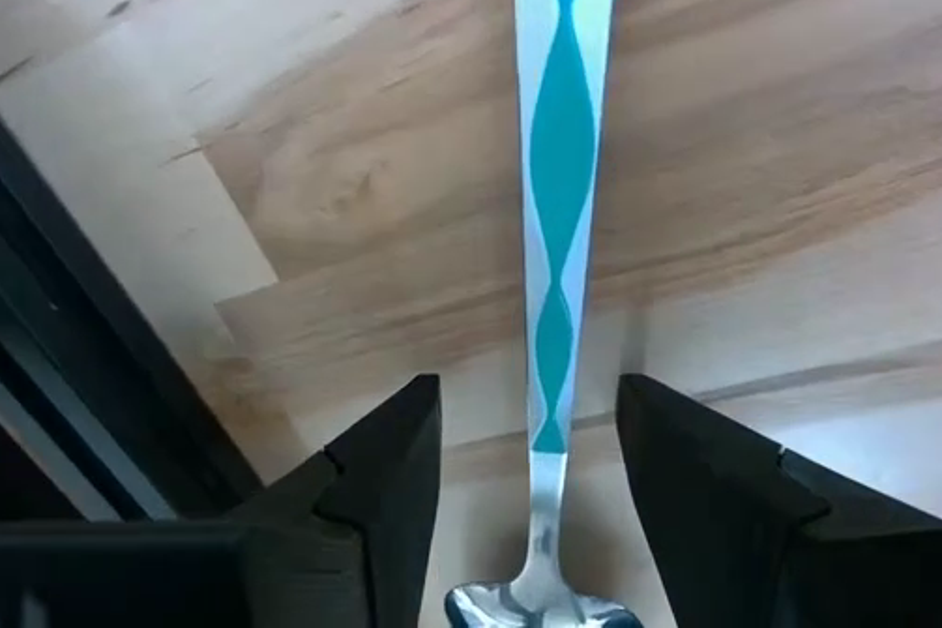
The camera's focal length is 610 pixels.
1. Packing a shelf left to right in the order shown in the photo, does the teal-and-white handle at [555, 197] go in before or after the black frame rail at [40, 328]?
After.
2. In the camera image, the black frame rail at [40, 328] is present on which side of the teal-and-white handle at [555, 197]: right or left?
Left.
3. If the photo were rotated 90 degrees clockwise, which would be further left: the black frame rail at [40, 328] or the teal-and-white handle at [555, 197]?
The black frame rail.
